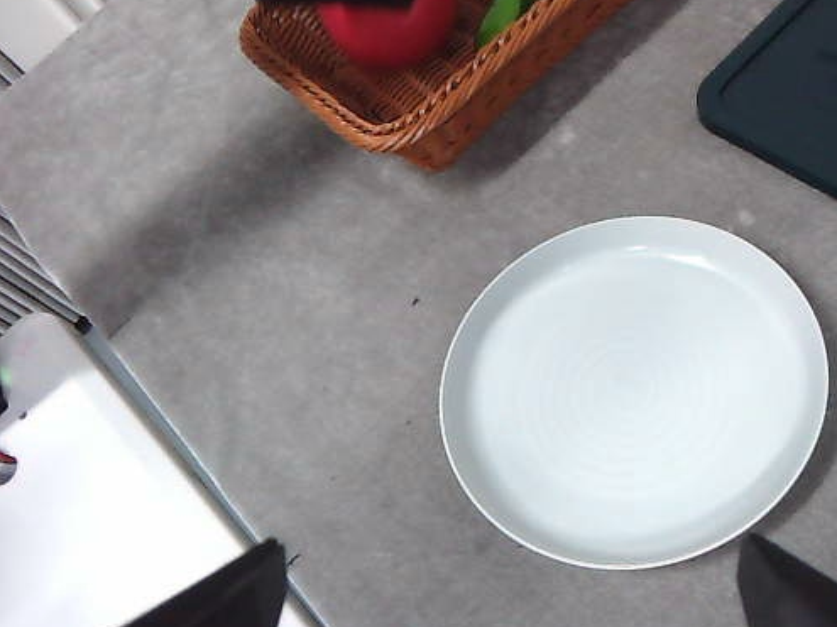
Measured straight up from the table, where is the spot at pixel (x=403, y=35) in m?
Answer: 0.048 metres
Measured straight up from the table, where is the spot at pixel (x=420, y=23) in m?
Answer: 0.048 metres
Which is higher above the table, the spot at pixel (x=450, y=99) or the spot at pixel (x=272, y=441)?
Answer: the spot at pixel (x=450, y=99)
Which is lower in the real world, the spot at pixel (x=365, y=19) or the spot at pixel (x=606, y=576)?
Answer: the spot at pixel (x=606, y=576)
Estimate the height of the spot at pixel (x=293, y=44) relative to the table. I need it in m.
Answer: 0.035 metres
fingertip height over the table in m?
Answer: 0.230 metres
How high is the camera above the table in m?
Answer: 0.349 metres
